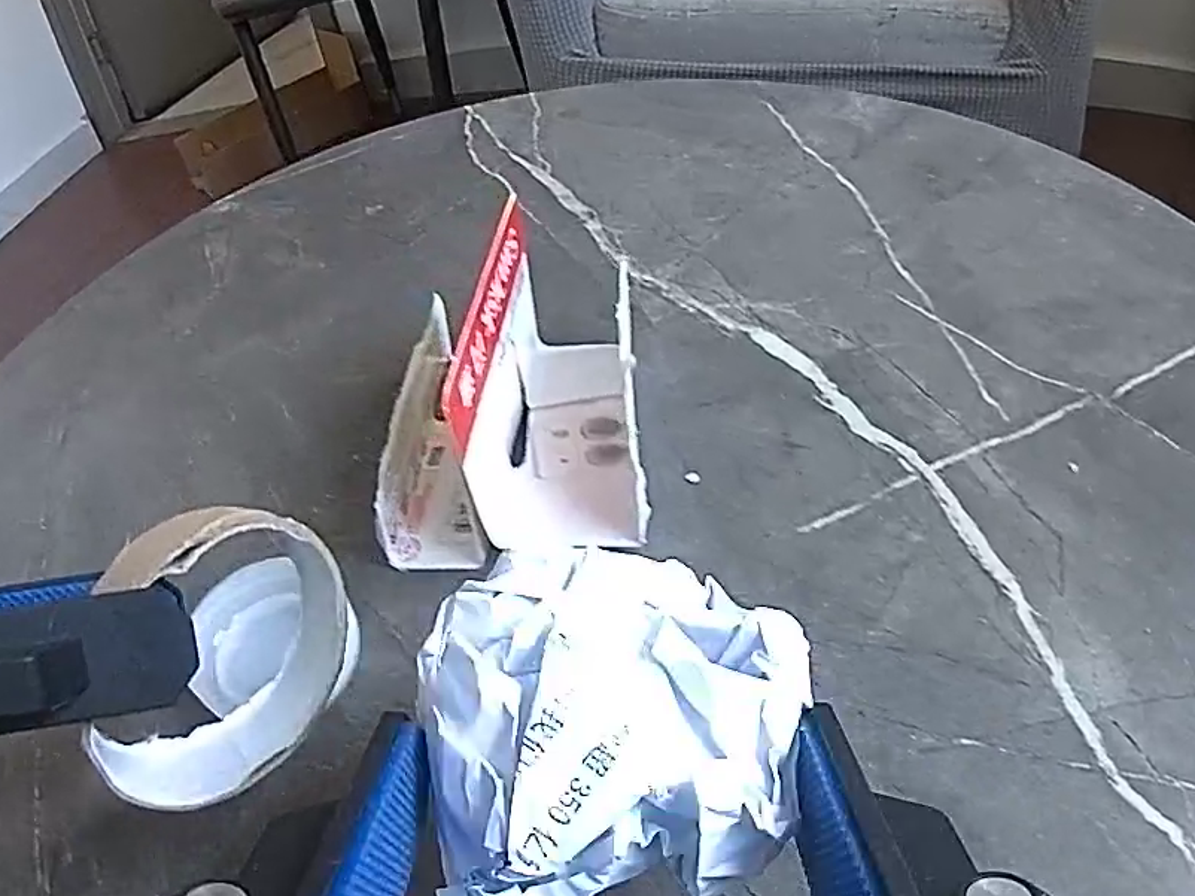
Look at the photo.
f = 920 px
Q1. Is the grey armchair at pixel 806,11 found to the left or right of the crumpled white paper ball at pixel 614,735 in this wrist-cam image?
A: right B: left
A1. A

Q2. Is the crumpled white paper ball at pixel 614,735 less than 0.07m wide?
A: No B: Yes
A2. B

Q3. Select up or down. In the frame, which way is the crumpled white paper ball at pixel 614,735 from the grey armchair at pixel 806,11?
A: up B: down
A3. B

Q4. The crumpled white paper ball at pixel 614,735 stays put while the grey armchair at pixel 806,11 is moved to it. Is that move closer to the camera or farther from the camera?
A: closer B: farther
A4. A

